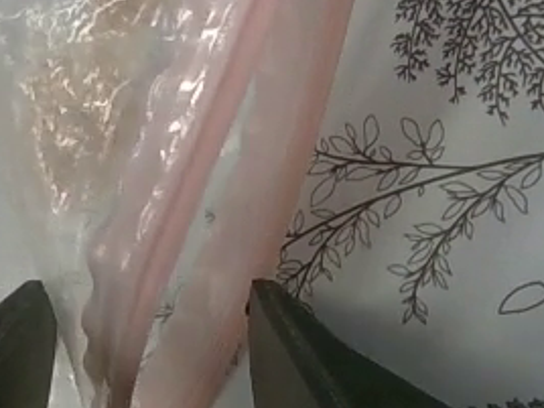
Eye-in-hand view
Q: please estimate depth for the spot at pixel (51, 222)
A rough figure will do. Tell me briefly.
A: In this image, the depth of the spot at pixel (51, 222) is roughly 0.19 m.
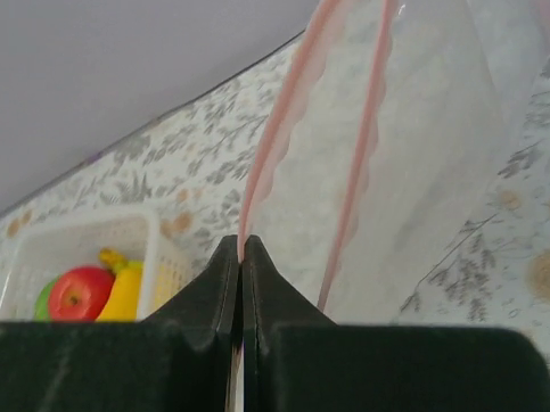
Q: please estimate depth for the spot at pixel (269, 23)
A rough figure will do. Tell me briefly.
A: In this image, the depth of the spot at pixel (269, 23) is roughly 0.57 m.
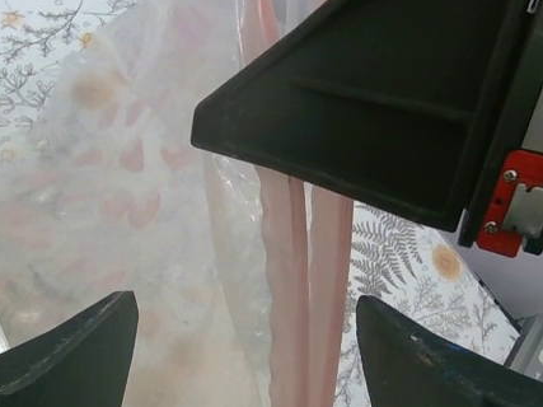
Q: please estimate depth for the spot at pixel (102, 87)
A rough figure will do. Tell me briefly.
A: In this image, the depth of the spot at pixel (102, 87) is roughly 0.45 m.
